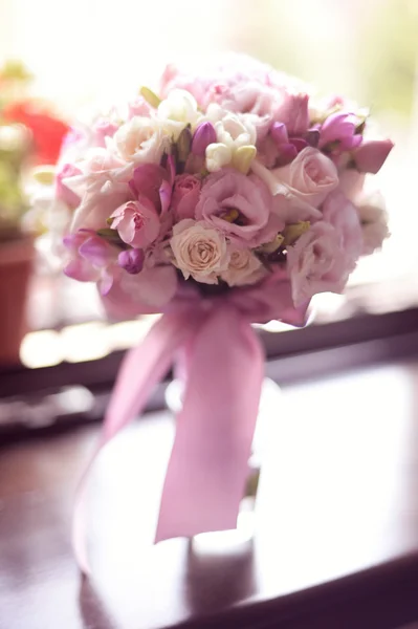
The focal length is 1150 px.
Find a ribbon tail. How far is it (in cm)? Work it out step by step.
Location: (131, 403)
Edges: (77, 560), (171, 315)
Size in pixels = √((171 - 77)² + (560 - 315)²) = 262 px
Actual size ≈ 17.9 cm
Depth = focal length × actual size / size in pixels = 1150 × 17.9 / 262 = 78.6 cm
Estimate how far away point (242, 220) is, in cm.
68.8
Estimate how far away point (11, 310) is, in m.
0.915
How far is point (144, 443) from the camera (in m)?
0.922
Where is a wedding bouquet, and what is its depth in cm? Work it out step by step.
Location: (216, 248)
Edges: (170, 534), (249, 60)
Size in pixels = √((249 - 170)² + (534 - 60)²) = 481 px
Actual size ≈ 29.7 cm
Depth = focal length × actual size / size in pixels = 1150 × 29.7 / 481 = 71.0 cm
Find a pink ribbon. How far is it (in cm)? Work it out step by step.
Location: (198, 419)
Edges: (167, 537), (219, 302)
Size in pixels = √((219 - 167)² + (537 - 302)²) = 241 px
Actual size ≈ 16.0 cm
Depth = focal length × actual size / size in pixels = 1150 × 16.0 / 241 = 76.3 cm
